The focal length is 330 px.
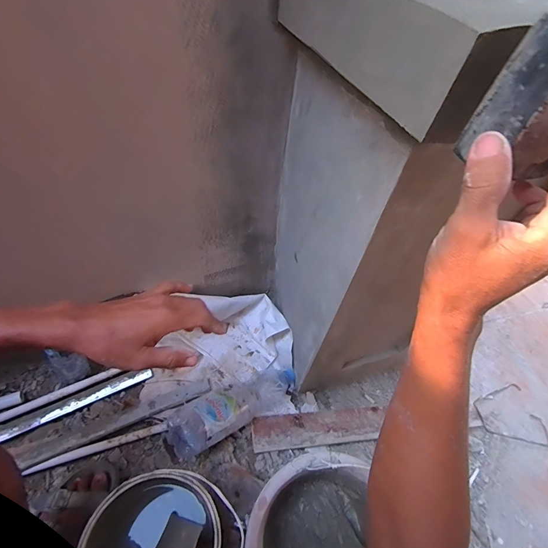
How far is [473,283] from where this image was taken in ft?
0.678

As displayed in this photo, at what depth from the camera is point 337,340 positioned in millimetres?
617

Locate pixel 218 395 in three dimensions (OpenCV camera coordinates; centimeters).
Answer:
(-10.9, 24.1, 66.0)

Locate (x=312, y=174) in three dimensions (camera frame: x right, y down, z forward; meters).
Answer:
(0.058, -0.150, 0.502)

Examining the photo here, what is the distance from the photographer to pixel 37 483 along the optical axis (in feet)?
2.029

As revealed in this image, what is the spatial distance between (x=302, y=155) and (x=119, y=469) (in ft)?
2.187

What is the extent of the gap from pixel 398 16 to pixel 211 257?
53.8cm

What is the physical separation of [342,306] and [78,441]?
1.852ft

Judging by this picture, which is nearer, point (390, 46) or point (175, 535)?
point (390, 46)

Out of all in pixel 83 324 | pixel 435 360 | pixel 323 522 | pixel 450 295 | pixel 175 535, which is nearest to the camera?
pixel 450 295

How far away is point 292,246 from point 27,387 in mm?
641

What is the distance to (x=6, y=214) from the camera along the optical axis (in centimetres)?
60.5

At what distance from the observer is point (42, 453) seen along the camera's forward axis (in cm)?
62.5

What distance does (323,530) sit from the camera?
0.601 metres

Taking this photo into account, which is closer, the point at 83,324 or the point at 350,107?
the point at 83,324

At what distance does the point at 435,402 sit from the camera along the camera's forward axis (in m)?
0.244

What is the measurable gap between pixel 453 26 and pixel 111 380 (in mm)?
800

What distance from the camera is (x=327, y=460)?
1.753ft

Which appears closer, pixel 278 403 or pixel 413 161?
pixel 413 161

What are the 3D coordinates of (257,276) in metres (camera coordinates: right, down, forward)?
(-0.039, 0.007, 0.808)

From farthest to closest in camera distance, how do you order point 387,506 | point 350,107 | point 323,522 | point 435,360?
point 323,522, point 350,107, point 387,506, point 435,360

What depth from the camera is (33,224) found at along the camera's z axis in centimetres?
65.7

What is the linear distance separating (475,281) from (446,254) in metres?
0.024
